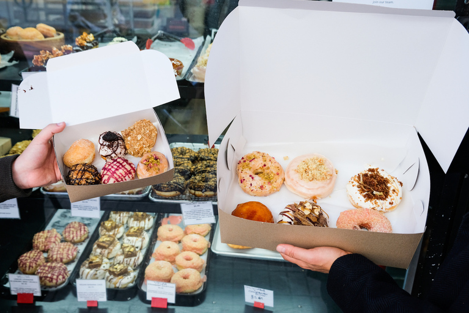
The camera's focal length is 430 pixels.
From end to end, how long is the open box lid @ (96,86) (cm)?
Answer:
32.2 cm
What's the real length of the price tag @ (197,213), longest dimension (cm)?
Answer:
8.3 cm
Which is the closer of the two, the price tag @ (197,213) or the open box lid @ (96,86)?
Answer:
the open box lid
